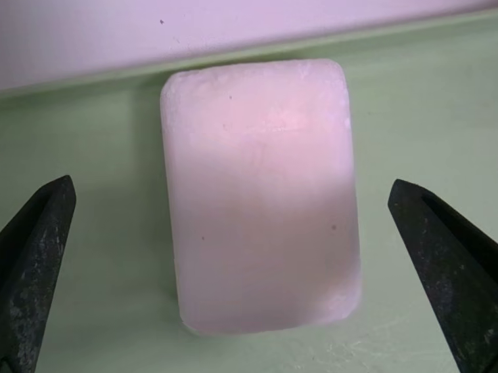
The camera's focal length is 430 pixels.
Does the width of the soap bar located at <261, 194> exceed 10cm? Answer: no
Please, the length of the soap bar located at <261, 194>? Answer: 8.6cm
